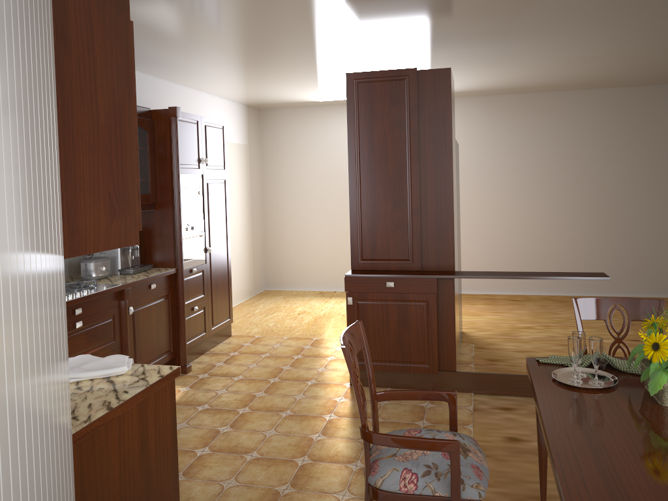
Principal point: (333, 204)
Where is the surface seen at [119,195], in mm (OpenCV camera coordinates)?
(-637, -27, 1715)

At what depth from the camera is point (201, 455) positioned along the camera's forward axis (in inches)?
121

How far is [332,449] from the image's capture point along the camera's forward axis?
10.1ft

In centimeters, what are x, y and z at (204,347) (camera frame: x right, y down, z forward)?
(-111, 122, 493)

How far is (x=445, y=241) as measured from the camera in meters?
3.98

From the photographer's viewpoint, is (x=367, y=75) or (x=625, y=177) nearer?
(x=367, y=75)

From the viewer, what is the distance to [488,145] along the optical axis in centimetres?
711

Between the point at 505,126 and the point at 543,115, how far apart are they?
454mm

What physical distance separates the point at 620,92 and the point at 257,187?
15.1 feet

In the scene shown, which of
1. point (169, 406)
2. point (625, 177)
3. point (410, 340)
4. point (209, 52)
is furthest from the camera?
point (625, 177)

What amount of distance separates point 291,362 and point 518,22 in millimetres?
3021

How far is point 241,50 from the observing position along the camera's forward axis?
14.3 feet

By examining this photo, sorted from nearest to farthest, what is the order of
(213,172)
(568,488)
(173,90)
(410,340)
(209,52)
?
(568,488) → (410,340) → (209,52) → (213,172) → (173,90)

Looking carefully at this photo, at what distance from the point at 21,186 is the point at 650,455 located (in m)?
1.48

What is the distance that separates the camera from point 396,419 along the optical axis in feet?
11.4

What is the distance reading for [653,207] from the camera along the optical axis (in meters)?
6.69

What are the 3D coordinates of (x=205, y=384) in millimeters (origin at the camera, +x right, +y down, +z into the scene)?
(-924, 1299, 4158)

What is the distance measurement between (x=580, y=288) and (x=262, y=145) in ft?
14.5

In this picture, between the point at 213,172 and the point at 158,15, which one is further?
the point at 213,172

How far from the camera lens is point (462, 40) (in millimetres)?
4233

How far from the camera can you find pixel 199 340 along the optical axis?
4.79m

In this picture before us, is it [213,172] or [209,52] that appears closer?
[209,52]

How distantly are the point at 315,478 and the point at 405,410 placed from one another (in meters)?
0.96
